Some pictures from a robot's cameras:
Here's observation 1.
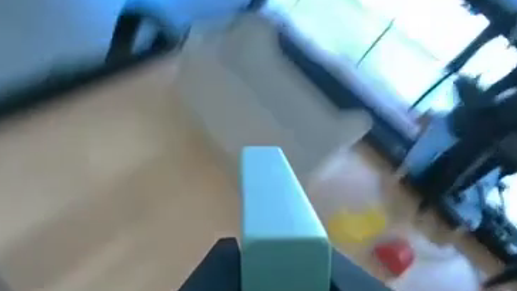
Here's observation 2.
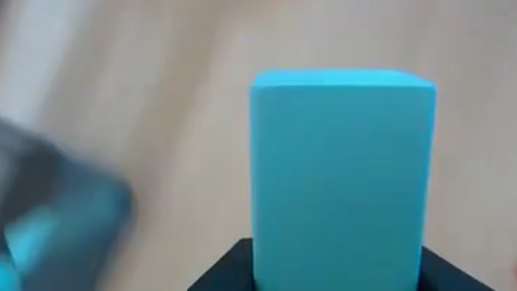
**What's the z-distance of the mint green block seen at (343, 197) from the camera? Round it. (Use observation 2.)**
Approximately 0.08 metres.

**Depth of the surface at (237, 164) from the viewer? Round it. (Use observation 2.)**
Approximately 0.35 metres.

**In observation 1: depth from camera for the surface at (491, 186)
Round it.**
Approximately 0.65 metres.

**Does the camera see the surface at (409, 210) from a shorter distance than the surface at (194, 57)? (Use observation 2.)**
Yes.

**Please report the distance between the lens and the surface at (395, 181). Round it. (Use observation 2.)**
Approximately 0.08 metres.

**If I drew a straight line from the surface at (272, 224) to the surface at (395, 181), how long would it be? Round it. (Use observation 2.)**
Approximately 0.02 metres.

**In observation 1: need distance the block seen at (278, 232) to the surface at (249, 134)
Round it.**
Approximately 0.42 metres.

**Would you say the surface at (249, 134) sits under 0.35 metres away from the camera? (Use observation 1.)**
No.

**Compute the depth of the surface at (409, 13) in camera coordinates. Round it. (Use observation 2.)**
Approximately 0.34 metres.

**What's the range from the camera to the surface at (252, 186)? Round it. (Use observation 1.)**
Approximately 0.11 metres.

